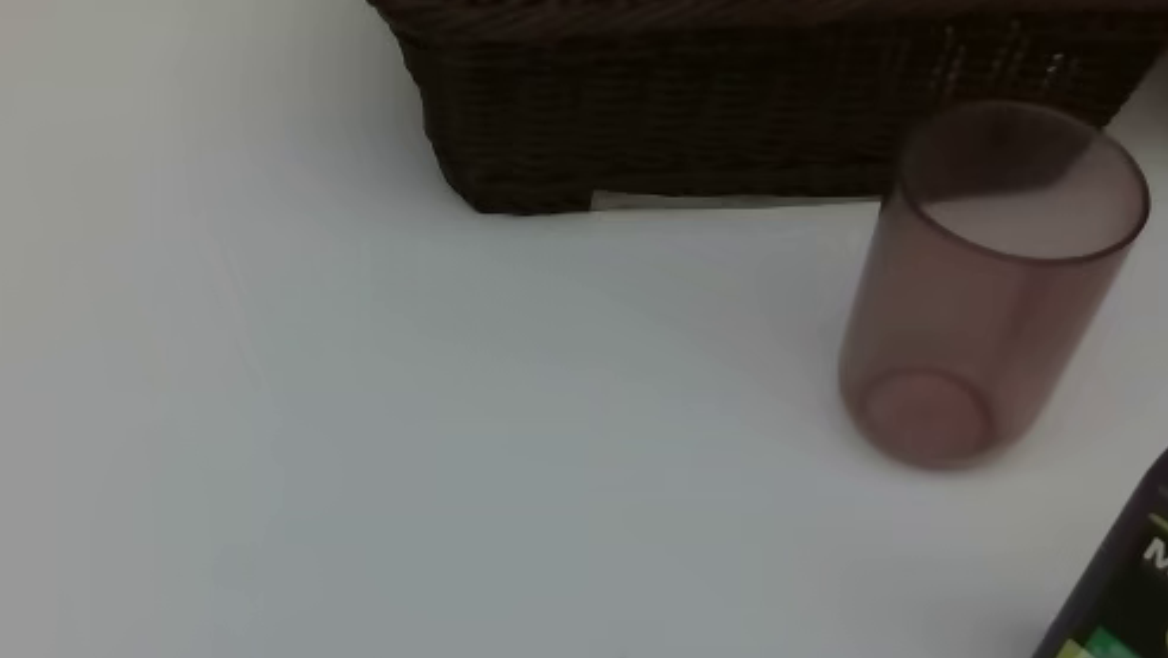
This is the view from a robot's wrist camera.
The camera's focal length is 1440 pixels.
Prompt: If the image were rotated by two quarter turns, would the mauve cup sit on the right or left?
Response: left

Prompt: If you swept your gaze across the photo from one side edge to the other, which edge, left or right, should you start from to reach the mauve cup as early as possible?
Response: right

